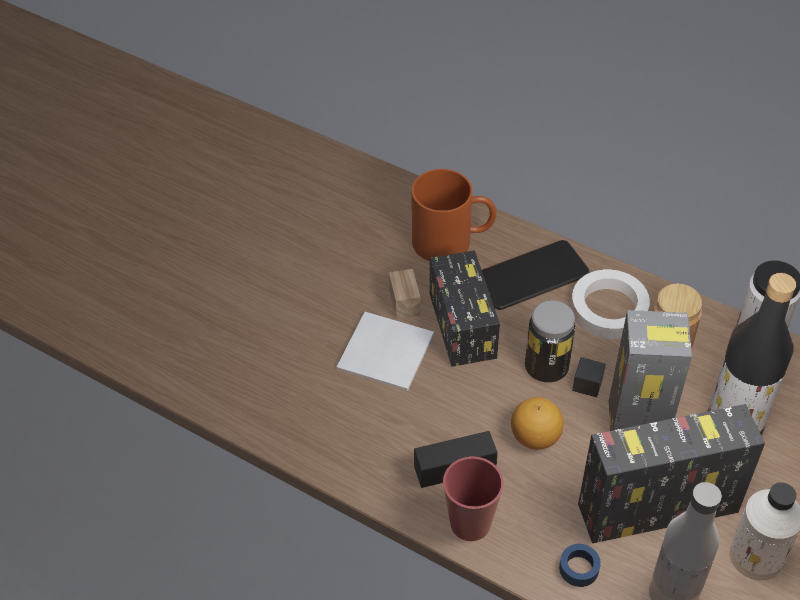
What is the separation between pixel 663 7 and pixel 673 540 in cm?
223.2

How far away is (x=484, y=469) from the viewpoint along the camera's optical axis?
156.8cm

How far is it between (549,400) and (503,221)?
376 mm

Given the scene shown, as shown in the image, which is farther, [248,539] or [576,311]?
[248,539]

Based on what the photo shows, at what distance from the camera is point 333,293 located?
1858mm

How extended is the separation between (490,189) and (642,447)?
1515 millimetres

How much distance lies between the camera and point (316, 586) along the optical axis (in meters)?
2.310

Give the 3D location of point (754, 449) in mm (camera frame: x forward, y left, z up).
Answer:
(1502, -417, -176)

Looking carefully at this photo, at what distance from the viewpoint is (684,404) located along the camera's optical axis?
68.00 inches

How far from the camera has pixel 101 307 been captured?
6.053ft

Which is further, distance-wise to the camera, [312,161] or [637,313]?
[312,161]

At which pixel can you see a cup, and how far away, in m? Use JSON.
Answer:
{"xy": [472, 490], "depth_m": 1.603}

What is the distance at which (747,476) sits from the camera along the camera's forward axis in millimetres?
1550

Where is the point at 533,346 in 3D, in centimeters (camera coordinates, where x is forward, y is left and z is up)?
(170.3, -17.8, -6.2)

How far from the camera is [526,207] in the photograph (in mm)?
2907

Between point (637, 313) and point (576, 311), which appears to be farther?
point (576, 311)

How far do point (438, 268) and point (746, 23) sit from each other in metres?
1.883

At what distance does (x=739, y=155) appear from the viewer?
3009mm
